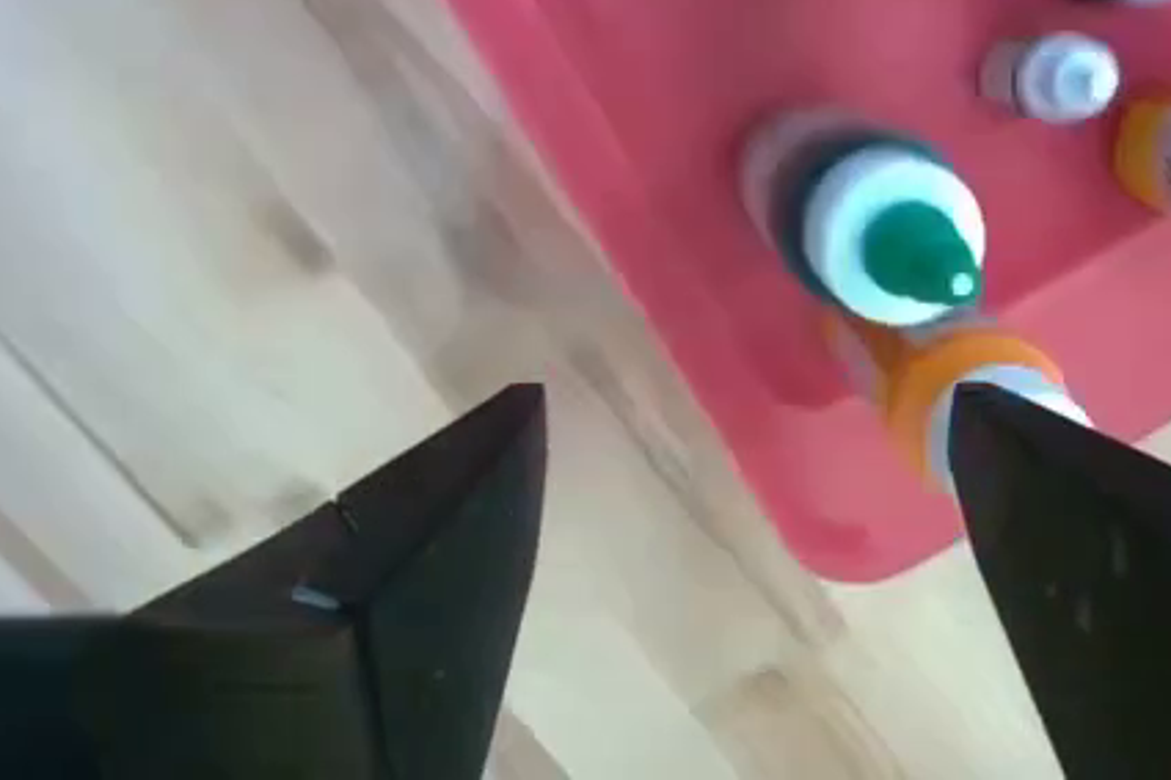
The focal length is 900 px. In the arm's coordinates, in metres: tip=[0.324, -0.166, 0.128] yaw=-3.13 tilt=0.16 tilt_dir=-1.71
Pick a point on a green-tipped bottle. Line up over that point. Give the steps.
Green-tipped bottle: at (888, 235)
Where the gripper would land: (712, 245)
Gap right in the image ≈ 0.022 m
Gap up in the image ≈ 0.019 m
Image right, in the arm's axes = (cos(yaw), sin(yaw)) = (cos(-3.13), sin(-3.13)) = (-1.000, -0.012)
Image up, in the arm's axes = (-sin(yaw), cos(yaw)) = (0.012, -1.000)
Move = gap right × image right + gap up × image up = 0.022 × (-1.000, -0.012) + 0.019 × (0.012, -1.000) = (-0.022, -0.019) m
Target = tip + move = (0.324, -0.166) + (-0.022, -0.019) = (0.302, -0.185) m
Distance to move = √((-0.022)² + (-0.019)²) = 0.029 m
Already lined up (within 0.02 m)? 0.029 ≥ 0.02, so no
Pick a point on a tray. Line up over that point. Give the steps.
Tray: at (637, 64)
Where the gripper would land: (712, 245)
Gap right in the image ≈ -0.019 m
Gap up in the image ≈ 0.047 m
Image right, in the arm's axes = (cos(yaw), sin(yaw)) = (cos(-3.13), sin(-3.13)) = (-1.000, -0.012)
Image up, in the arm's axes = (-sin(yaw), cos(yaw)) = (0.012, -1.000)
Move = gap right × image right + gap up × image up = -0.019 × (-1.000, -0.012) + 0.047 × (0.012, -1.000) = (0.020, -0.047) m
Target = tip + move = (0.324, -0.166) + (0.020, -0.047) = (0.344, -0.213) m
Distance to move = √(0.020² + (-0.047)²) = 0.051 m
Already lined up (within 0.02 m)? 0.051 ≥ 0.02, so no
